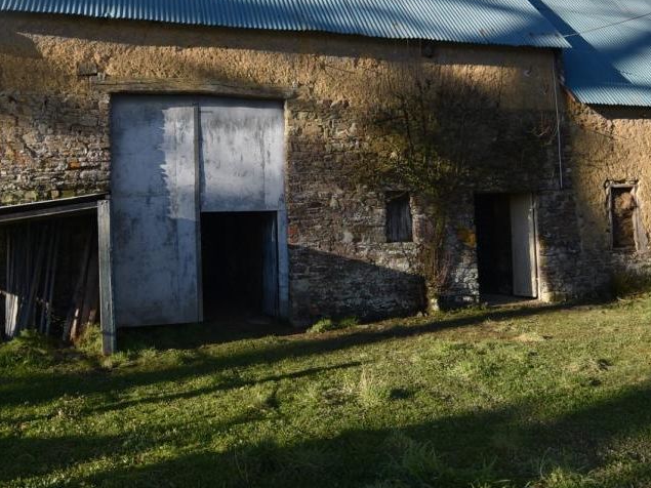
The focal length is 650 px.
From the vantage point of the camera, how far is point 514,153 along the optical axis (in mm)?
11808

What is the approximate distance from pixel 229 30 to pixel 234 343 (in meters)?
4.93

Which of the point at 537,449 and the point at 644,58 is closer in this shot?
the point at 537,449

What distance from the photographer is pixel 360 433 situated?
207 inches

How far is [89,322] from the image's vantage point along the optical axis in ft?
31.3

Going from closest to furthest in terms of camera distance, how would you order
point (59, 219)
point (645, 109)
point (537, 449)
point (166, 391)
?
1. point (537, 449)
2. point (166, 391)
3. point (59, 219)
4. point (645, 109)

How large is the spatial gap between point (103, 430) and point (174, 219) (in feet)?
16.1

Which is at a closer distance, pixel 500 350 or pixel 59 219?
pixel 500 350

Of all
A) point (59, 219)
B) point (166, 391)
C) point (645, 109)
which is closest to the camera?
point (166, 391)

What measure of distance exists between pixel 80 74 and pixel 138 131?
1.19m

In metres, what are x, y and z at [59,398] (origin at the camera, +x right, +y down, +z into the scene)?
(-2.67, 1.54, 6.75)

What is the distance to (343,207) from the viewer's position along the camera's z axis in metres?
10.9

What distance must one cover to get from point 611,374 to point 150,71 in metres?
7.64

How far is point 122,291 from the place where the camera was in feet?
32.6

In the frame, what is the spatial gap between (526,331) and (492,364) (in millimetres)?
2517

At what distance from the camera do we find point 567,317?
10.7 meters

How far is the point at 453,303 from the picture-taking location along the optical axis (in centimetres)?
1155

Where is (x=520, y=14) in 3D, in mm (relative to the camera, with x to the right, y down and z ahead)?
(3861, -4539, 12423)

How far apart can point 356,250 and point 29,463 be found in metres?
6.75

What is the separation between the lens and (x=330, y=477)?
14.4 feet

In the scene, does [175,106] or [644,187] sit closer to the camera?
[175,106]

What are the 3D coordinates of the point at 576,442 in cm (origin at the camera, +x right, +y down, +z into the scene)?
(184, 144, 486)

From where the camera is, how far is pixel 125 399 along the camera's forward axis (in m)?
6.70
